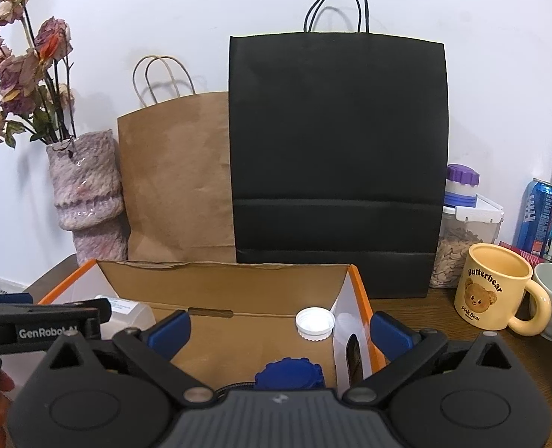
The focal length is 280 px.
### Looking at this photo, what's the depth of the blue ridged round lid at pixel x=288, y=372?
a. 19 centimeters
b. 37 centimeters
a

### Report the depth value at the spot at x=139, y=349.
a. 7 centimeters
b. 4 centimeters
a

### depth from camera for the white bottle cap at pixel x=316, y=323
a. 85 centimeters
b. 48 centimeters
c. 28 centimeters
c

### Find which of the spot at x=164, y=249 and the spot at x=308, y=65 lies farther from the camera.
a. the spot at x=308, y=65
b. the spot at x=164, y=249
b

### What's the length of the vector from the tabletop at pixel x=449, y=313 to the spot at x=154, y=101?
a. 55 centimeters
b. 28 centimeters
a

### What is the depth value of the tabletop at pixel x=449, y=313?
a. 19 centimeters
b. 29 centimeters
b

